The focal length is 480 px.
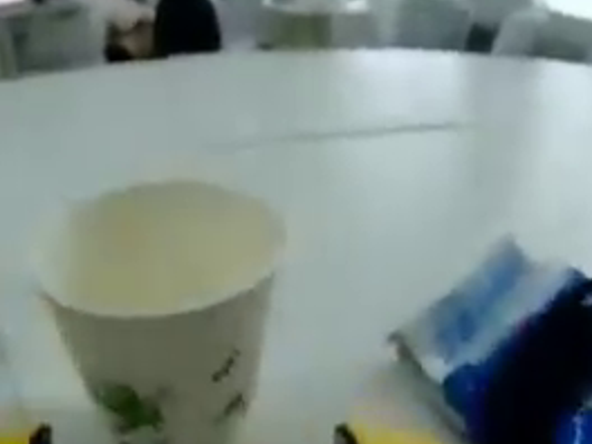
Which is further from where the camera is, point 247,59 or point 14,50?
point 14,50

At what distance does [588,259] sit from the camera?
27.5 centimetres

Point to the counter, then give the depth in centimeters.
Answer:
(465, 151), 44.9 centimeters

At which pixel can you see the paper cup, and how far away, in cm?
(160,319), 9.5 cm

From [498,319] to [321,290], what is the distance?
0.297ft

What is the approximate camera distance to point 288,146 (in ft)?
1.418

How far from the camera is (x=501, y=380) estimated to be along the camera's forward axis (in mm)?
152

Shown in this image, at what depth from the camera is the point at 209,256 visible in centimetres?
13.8

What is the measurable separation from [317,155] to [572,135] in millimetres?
377

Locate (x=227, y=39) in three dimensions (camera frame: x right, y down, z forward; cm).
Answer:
(-33.2, -97.2, 238.7)

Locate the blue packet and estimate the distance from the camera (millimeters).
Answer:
[507, 330], 170 millimeters

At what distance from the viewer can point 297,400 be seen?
0.173 metres

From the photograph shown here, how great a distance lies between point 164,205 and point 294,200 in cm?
19.5

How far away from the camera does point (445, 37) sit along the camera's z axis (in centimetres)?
238.2

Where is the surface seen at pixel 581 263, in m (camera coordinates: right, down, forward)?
(0.189, 0.025, 0.270)

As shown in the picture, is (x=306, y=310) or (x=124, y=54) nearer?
(x=306, y=310)

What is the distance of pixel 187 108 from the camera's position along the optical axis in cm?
55.7

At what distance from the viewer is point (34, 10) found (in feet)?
5.600

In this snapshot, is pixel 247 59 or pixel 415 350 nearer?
pixel 415 350
